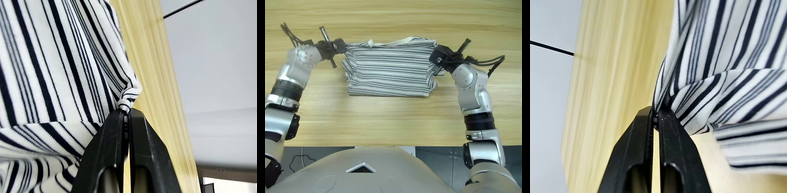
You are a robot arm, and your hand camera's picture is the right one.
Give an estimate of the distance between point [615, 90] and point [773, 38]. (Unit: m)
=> 0.262 meters.
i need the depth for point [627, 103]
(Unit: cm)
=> 23.6 centimeters.
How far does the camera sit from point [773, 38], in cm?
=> 8.5 centimeters.
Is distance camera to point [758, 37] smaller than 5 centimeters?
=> Nope.
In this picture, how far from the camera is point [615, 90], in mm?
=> 273 millimeters.
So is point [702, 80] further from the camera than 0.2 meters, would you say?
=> Nope.
